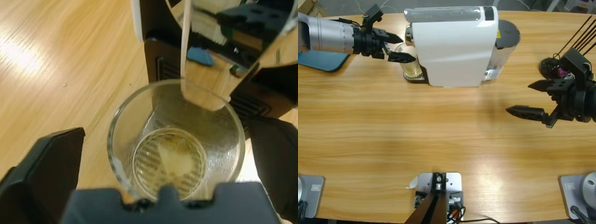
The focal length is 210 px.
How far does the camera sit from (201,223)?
4.6 centimetres

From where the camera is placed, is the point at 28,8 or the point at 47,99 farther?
the point at 28,8

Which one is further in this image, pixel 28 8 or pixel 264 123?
pixel 28 8

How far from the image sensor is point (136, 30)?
118 mm

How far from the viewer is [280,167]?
0.085m

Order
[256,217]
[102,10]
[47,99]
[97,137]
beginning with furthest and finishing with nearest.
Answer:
1. [102,10]
2. [47,99]
3. [97,137]
4. [256,217]

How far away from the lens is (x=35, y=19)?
292 millimetres

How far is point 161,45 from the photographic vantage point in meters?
0.113

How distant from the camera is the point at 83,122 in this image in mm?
231

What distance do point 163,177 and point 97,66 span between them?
0.155 metres

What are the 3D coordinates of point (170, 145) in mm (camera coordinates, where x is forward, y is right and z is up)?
(186, 19, -30)

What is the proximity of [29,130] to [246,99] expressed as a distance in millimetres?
213

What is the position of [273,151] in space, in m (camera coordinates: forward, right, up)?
(0.091, 0.057, -0.018)

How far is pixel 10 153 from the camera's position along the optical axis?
0.717 ft

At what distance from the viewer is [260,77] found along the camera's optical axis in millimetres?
99

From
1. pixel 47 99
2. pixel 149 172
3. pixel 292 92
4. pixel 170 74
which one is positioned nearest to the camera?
pixel 292 92

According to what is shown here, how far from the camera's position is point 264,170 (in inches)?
3.82

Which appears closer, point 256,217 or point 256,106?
point 256,217

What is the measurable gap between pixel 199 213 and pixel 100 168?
17.6cm

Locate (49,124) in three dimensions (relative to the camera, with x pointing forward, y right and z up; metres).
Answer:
(0.231, -0.105, -0.015)

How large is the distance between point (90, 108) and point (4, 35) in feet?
0.486

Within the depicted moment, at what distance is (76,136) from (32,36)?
221mm

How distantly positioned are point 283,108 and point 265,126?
0.70 inches
